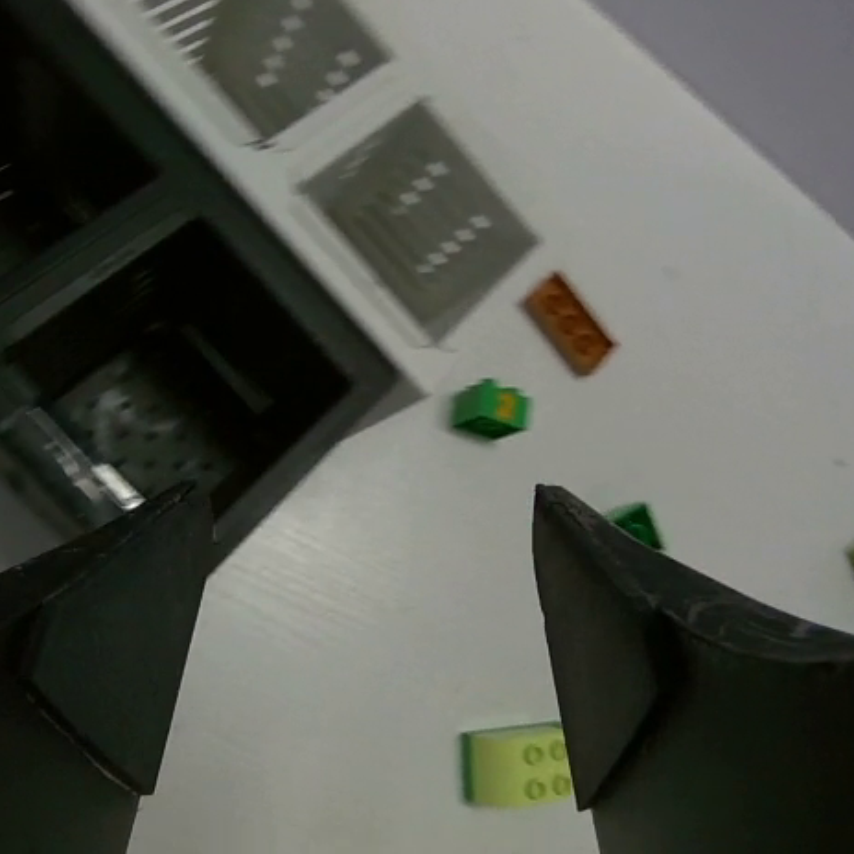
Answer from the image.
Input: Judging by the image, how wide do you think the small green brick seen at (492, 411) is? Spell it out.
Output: four centimetres
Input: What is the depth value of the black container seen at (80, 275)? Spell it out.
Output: twenty-one centimetres
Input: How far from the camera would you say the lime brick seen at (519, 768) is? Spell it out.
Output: thirty-five centimetres
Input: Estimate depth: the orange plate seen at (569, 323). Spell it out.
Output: forty-six centimetres
